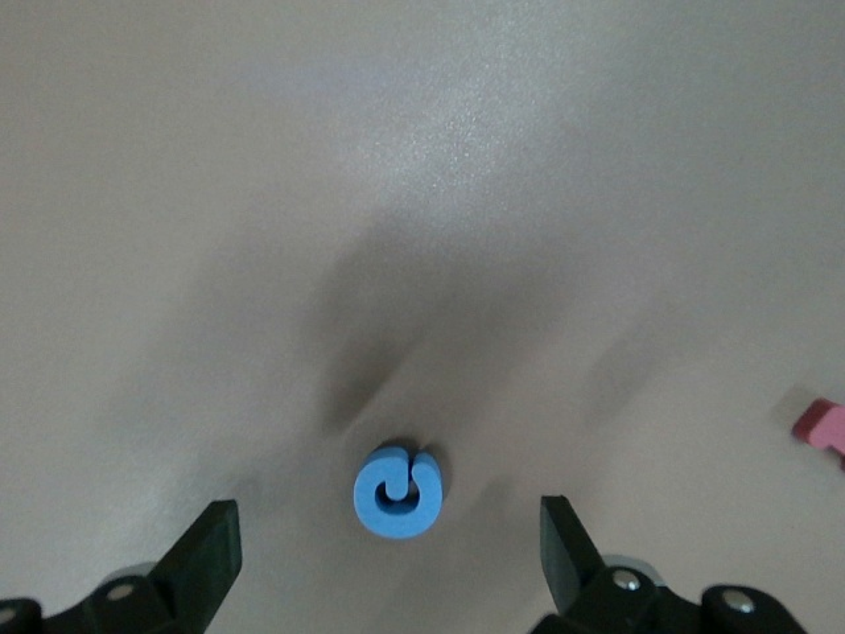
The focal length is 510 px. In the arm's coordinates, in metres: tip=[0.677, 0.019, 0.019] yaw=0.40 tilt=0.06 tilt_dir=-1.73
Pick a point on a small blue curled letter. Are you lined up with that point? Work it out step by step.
Small blue curled letter: at (396, 492)
Where the gripper would land: (395, 480)
Offset right in the image ≈ 0.000 m
Offset up in the image ≈ -0.004 m
Image right, in the arm's axes = (cos(yaw), sin(yaw)) = (cos(0.40), sin(0.40)) = (0.921, 0.389)
Image up, in the arm's axes = (-sin(yaw), cos(yaw)) = (-0.389, 0.921)
Move = offset right × image right + offset up × image up = 0.000 × (0.921, 0.389) + (-0.004) × (-0.389, 0.921) = (0.002, -0.004) m
Target = tip + move = (0.677, 0.019) + (0.002, -0.004) = (0.679, 0.015) m
Length of the move = √(0.002² + (-0.004)²) = 0.004 m
Lined up (within 0.02 m)? 0.004 < 0.02, so yes
